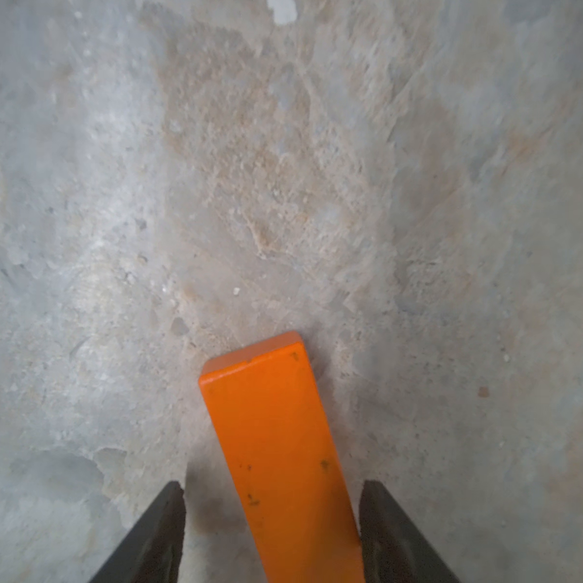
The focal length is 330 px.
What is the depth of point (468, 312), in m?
0.102
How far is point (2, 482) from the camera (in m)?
0.098
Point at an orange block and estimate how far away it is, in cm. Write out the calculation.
Location: (257, 383)
Endpoints: (235, 485), (336, 454)
Size in the image = √((336 - 235)² + (485 - 454)²) = 106 px
Actual size ≈ 2.8 cm
Depth = focal length · actual size / size in the image = 330 · 2.8 / 106 = 8.7 cm
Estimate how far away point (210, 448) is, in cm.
10.2
